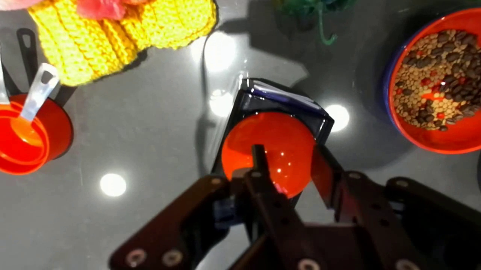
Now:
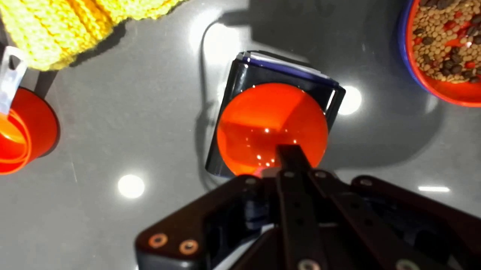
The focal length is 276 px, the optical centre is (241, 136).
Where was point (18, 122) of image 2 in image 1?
[40, 128]
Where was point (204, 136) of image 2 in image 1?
[205, 154]
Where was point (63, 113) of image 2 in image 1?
[79, 122]
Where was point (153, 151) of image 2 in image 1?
[158, 163]
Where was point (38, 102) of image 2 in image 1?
[58, 110]
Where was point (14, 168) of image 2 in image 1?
[30, 169]
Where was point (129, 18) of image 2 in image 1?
[152, 46]
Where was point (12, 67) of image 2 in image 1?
[44, 81]
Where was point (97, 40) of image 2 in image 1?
[123, 65]
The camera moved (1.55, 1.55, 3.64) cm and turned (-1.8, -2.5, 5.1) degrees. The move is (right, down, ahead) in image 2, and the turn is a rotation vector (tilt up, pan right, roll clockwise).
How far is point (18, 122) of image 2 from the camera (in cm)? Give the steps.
Match in image 1: (40, 128)
Lens distortion: small
With the camera's turn undone = (40, 128) rotated by (1.8, 2.5, -5.1) degrees = (57, 137)
Shift in x = 57 - 18 = 39 px
Pixels from centre = 57 - 241 = -184 px
Depth = (focal length · move right - pixels from centre · move ahead) / shift = (276 · 1.55 - (-184) · 3.64) / 39 = (427.8 - (-669.76)) / 39 = 1097.56 / 39 = 28.1 cm
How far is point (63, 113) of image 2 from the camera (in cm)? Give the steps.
Match in image 1: (79, 122)
Lens distortion: small
With the camera's turn undone = (79, 122) rotated by (1.8, 2.5, -5.1) degrees = (94, 127)
Shift in x = 94 - 63 = 31 px
Pixels from centre = 94 - 241 = -147 px
Depth = (focal length · move right - pixels from centre · move ahead) / shift = (276 · 1.55 - (-147) · 3.64) / 31 = (427.8 - (-535.08)) / 31 = 962.88 / 31 = 31.1 cm
